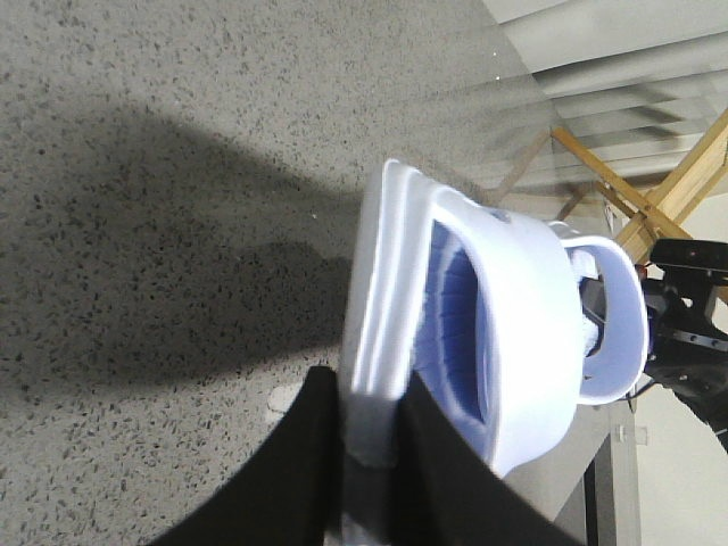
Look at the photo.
> Say the depth of pixel (61, 302). (Unit: inches)
7.3 in
> What's farther from the viewpoint: pixel (382, 192) or pixel (413, 152)?
pixel (413, 152)
> I need to know which of pixel (188, 486) and pixel (648, 226) is farther from the camera.
pixel (648, 226)
> Is it the case that pixel (536, 32) is closer to the camera than pixel (248, 261)? True or false?
false
